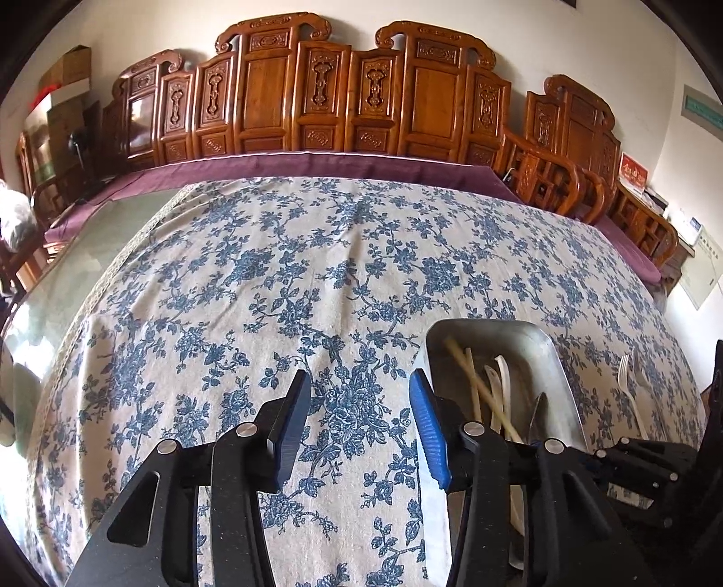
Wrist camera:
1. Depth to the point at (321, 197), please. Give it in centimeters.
Close to 44.6 cm.
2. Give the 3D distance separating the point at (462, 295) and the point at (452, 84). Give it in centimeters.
Approximately 108.4 cm.
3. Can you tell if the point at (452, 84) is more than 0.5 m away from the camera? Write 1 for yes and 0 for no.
1
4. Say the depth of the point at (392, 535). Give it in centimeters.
The depth is 14.3 cm.
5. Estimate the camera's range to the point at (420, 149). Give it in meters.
1.005 m, roughly.
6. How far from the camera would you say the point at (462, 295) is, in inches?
Somewhere near 12.1 in.
